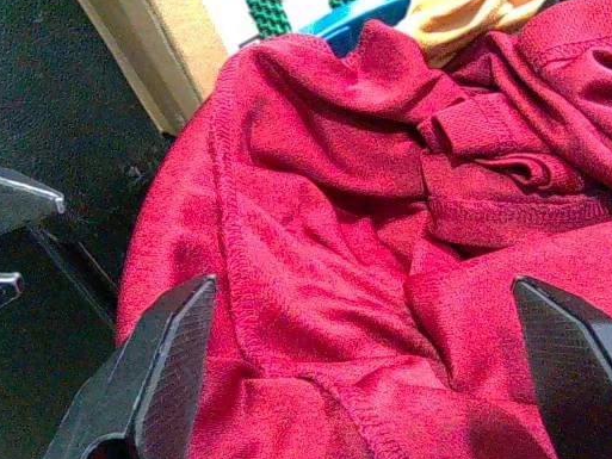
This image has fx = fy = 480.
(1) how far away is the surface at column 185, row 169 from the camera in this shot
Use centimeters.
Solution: 14.7 cm
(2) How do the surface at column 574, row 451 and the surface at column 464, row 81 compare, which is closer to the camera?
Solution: the surface at column 574, row 451
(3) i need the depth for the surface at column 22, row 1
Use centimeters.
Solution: 26.0 cm
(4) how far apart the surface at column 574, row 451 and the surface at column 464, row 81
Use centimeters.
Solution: 16.5 cm
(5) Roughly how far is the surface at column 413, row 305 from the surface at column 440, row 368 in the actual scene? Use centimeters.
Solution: 2.2 cm
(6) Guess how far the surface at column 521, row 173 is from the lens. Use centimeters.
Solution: 16.5 cm
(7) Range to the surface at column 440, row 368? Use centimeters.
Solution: 14.4 cm
